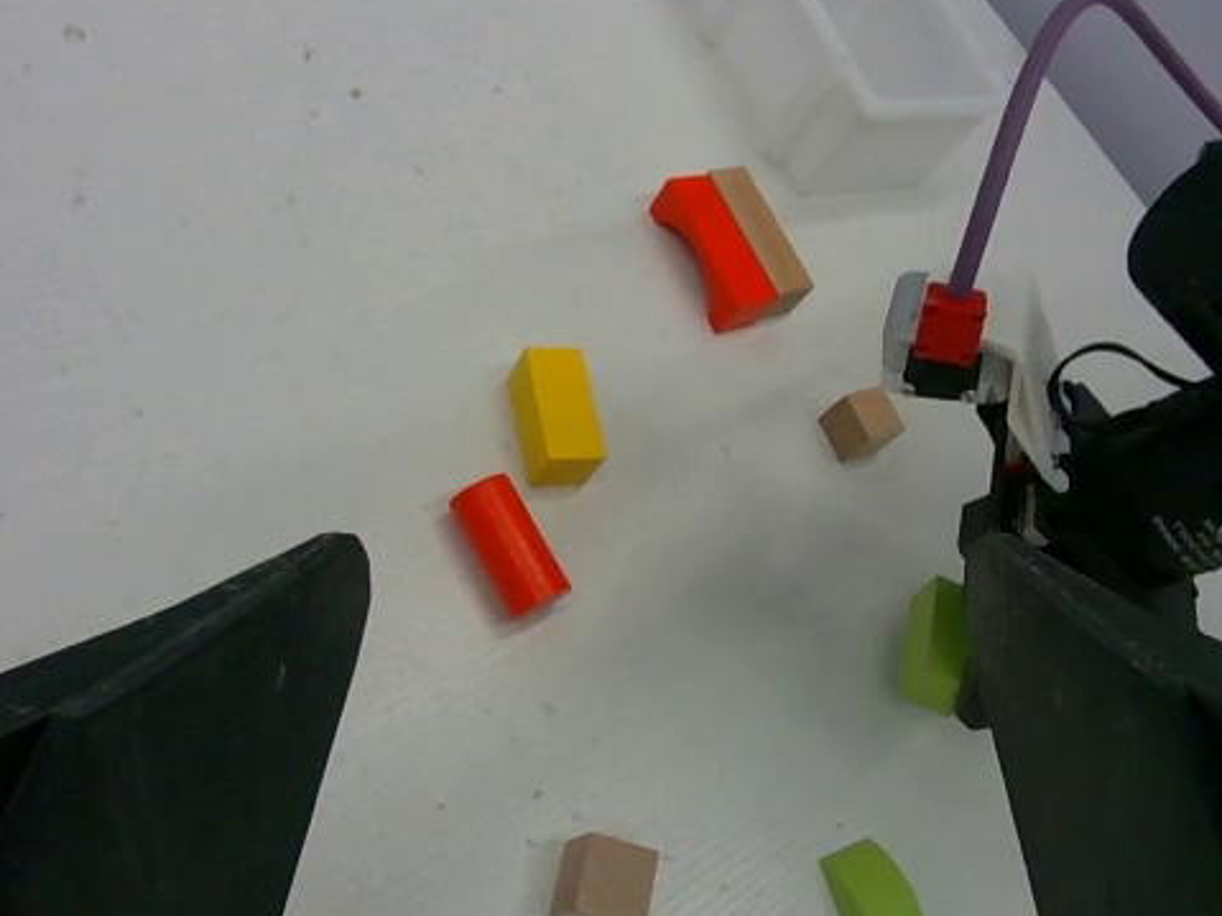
Reading the image from right to left, which do you come to first, the red cylinder located at (508,547) or the red arch?
the red arch
If the red arch were exchanged with the red cylinder located at (508,547), would the red arch have to travel leftward in the camera's view?
yes
Consider two claims. First: the brown cube located at (605,881) is farther from the lens than the red arch. Second: the red arch is farther from the lens than the brown cube located at (605,881). Which one is correct, the first claim or the second claim?
the second claim
For a loop over y counting down from height-1 in top-left-origin pixel coordinates, which is reached first, the brown cube located at (605,881) or the red arch?
the brown cube
Would the red arch lead if the brown cube located at (605,881) and the red arch got reeled in toward the camera together?
no
